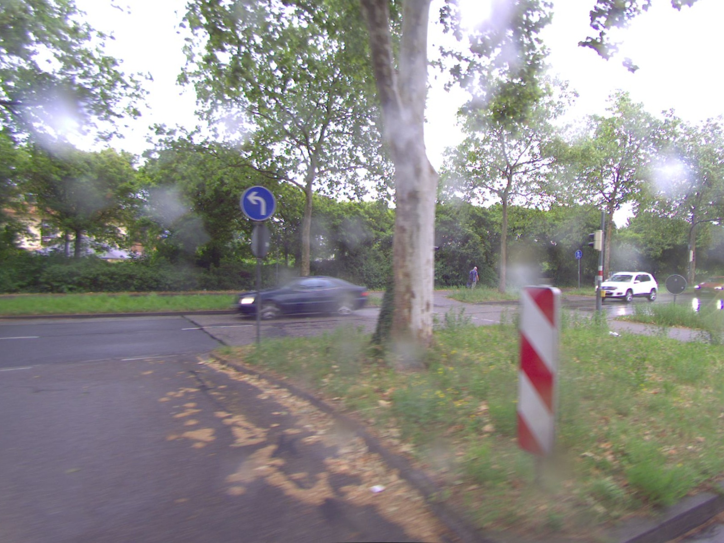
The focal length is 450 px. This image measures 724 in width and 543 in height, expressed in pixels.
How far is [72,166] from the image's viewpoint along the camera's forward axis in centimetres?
1837

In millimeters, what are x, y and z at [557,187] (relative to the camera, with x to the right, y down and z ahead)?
(11491, -4750, 25526)

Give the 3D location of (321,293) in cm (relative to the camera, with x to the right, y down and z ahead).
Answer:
(-134, 73, 1517)

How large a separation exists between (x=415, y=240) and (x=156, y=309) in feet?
39.2

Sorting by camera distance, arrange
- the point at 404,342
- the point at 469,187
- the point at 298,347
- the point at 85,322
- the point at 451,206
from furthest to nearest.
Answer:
the point at 451,206, the point at 469,187, the point at 85,322, the point at 298,347, the point at 404,342

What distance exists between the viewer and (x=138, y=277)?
69.2 ft

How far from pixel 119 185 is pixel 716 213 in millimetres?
46057

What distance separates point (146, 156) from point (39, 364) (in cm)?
1040

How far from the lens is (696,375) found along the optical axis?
18.5ft

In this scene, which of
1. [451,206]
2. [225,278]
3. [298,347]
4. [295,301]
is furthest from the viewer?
[451,206]

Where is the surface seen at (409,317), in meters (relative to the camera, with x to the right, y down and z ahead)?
(0.67, 0.62, 6.19)

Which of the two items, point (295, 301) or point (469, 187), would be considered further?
point (469, 187)

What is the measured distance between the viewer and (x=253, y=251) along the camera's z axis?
823 centimetres

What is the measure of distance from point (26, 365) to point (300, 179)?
16.8 m

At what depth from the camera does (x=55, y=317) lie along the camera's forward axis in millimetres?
13919

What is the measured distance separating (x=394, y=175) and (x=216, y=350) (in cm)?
466

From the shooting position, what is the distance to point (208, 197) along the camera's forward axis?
2137 centimetres

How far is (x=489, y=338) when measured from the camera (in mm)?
8717

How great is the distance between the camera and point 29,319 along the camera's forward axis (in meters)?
13.1

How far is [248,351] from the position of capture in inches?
301

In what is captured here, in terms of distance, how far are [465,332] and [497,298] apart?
550 inches
